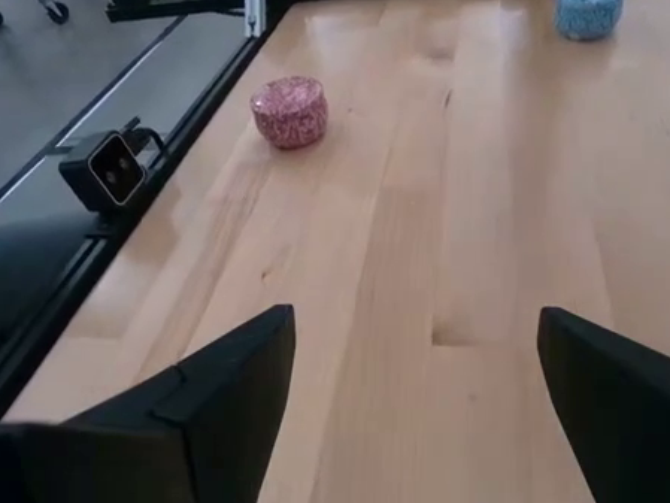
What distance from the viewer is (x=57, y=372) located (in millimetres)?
296

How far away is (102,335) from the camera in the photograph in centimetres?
30.9

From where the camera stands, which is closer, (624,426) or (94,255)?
(624,426)

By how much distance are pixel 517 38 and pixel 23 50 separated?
3.95 meters

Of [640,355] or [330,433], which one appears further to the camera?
[330,433]

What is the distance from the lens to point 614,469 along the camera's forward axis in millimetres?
75

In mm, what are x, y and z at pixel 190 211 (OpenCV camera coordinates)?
(-109, -31, 380)

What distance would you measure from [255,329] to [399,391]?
16.1 centimetres

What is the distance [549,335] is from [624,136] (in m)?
0.31

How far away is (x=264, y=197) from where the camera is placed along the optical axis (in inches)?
14.68

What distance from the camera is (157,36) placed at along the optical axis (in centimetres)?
318.4

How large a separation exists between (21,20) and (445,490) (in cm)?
486.6

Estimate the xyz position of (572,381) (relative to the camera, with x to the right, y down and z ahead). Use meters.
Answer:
(0.045, 0.024, 0.087)

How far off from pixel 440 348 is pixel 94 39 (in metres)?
3.81

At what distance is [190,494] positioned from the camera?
0.06 m

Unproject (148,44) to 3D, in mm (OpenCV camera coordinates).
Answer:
(-1153, -1294, 3092)

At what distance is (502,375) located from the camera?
23.2 centimetres

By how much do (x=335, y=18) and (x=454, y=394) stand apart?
527 mm

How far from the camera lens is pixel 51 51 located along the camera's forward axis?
131.24 inches

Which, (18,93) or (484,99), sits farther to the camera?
(18,93)

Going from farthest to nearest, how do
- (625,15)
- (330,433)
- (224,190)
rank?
(625,15) → (224,190) → (330,433)

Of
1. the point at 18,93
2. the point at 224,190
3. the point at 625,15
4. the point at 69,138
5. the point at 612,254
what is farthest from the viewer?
the point at 18,93

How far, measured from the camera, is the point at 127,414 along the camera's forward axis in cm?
6.4
